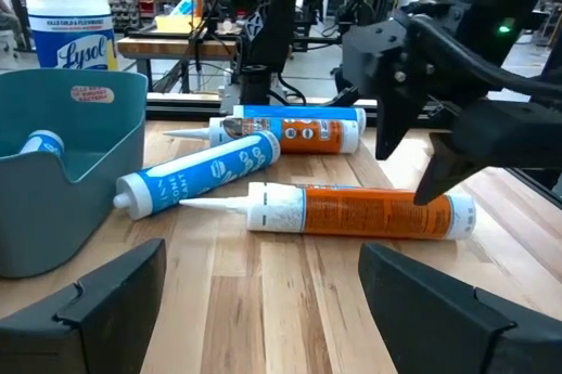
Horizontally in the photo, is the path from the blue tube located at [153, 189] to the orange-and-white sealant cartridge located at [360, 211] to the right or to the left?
right

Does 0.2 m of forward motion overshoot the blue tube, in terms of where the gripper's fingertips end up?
no

